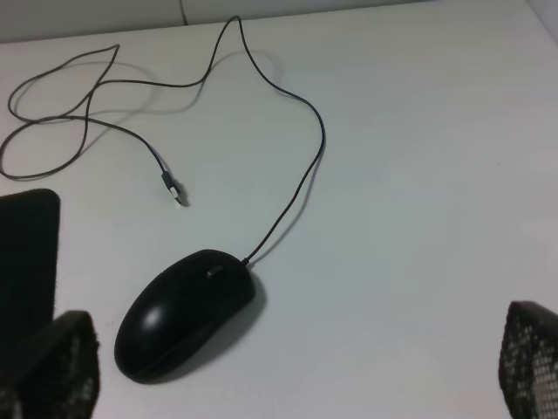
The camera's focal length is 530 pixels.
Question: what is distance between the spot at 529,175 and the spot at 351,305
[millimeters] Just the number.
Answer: 214

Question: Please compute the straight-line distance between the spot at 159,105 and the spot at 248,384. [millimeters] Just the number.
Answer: 318

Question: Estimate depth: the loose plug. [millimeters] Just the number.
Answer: 472

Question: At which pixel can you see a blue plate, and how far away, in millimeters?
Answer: No blue plate in this image.

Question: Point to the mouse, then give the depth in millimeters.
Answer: 185,312, 367mm

